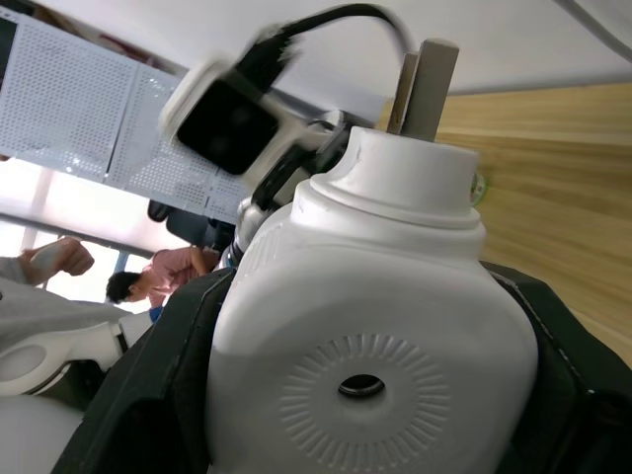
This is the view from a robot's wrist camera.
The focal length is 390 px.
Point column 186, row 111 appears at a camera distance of 187 millimeters.
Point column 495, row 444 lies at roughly 70 millimeters from the camera.
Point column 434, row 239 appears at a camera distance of 66 millimeters.
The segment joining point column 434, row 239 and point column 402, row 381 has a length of 25 millimeters.
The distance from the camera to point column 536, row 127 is 393 millimeters.
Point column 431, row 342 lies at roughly 63 millimeters from the camera.
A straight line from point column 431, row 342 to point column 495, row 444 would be 26 millimeters long.
